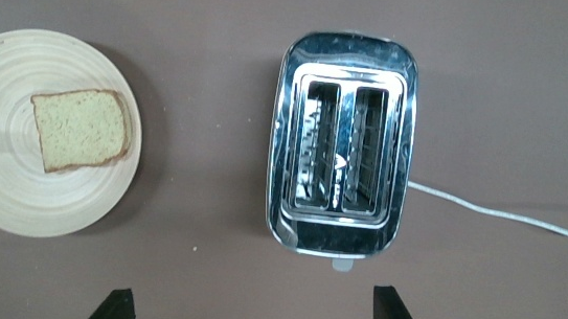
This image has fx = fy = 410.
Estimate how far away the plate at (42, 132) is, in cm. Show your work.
Real size ≈ 30.2 cm
Opposite edges: (42, 30), (42, 236)
Size in the image = 236 - 30 = 206 px
Depth = focal length × real size / size in the image = 410 × 30.2 / 206 = 60.1 cm
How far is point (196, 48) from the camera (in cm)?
61.0
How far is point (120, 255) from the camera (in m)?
0.634
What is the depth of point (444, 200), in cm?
62.2
